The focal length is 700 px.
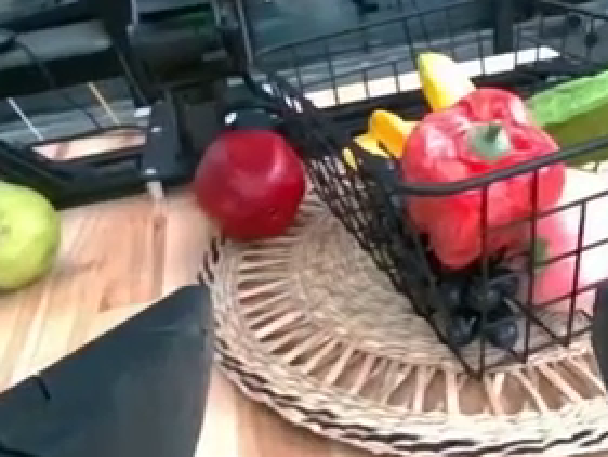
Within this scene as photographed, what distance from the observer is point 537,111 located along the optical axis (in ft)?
1.419

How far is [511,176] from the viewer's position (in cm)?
29.0

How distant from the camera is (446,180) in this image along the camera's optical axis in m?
0.305

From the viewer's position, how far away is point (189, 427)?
0.095 m

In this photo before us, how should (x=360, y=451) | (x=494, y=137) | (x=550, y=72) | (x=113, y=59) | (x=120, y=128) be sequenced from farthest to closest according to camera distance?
1. (x=113, y=59)
2. (x=120, y=128)
3. (x=550, y=72)
4. (x=360, y=451)
5. (x=494, y=137)

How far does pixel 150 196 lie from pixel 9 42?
17.52 inches

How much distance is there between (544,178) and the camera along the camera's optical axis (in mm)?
315

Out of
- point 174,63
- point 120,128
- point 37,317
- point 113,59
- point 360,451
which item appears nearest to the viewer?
point 360,451

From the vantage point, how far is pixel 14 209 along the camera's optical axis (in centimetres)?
49.9

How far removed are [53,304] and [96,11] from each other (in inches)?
24.64

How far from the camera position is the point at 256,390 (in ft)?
1.232

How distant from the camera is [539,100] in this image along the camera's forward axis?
442 millimetres

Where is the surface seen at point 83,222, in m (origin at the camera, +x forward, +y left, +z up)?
(0.601, 0.185, 0.006)

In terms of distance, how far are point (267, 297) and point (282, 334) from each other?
4.0 cm

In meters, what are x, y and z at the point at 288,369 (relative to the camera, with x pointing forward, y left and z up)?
(0.387, 0.008, -0.076)

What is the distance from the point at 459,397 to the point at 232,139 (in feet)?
0.839

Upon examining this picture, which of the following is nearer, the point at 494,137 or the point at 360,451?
the point at 494,137

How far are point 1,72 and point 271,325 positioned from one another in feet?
2.147

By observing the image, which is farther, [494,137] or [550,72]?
[550,72]

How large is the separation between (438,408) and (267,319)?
0.127 m

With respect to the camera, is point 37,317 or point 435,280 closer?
point 435,280

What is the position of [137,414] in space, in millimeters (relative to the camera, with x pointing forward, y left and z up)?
(78, 18, -20)

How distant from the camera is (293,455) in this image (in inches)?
13.50
